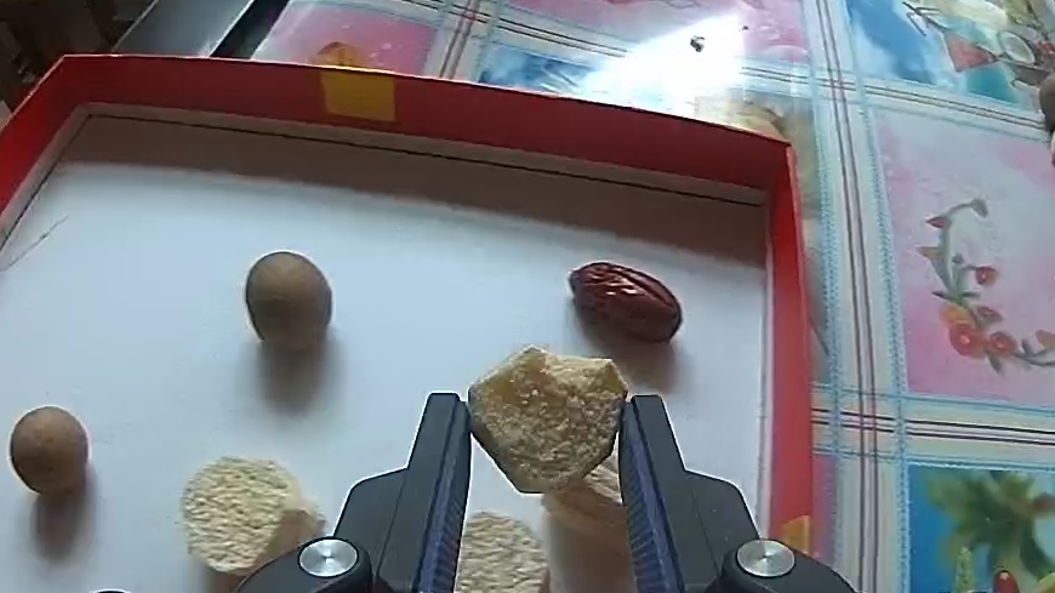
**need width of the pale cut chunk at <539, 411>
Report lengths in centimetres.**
2.5

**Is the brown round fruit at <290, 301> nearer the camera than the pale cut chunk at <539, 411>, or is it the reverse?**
pale cut chunk

